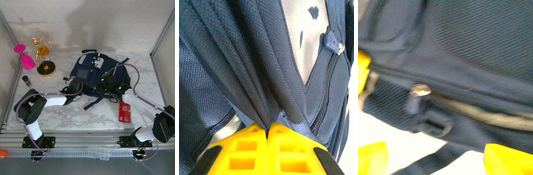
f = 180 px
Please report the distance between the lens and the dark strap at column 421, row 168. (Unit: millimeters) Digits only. 226
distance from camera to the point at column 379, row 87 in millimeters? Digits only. 192
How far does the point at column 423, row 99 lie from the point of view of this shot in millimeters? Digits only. 182
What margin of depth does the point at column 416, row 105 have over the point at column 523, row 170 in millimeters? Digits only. 108
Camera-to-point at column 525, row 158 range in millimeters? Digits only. 75
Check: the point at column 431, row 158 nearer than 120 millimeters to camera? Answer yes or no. no
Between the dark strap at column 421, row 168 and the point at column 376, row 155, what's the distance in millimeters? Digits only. 168
